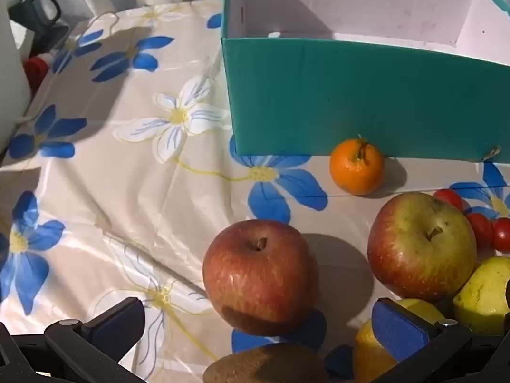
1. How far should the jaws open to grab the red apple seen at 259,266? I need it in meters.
0.061
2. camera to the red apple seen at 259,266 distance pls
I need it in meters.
0.175
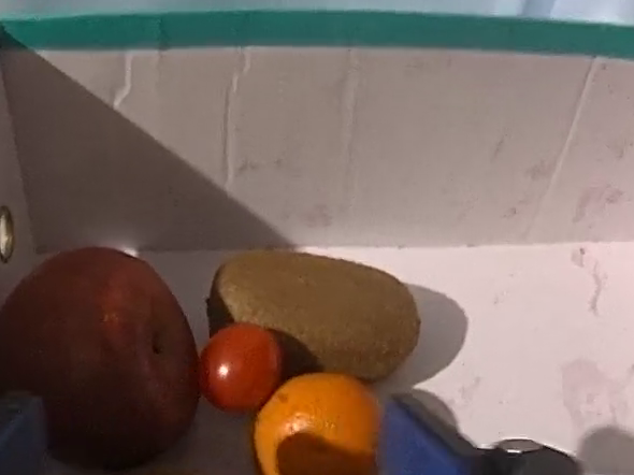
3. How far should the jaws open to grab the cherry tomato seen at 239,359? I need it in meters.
0.024
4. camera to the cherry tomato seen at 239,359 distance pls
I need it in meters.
0.231
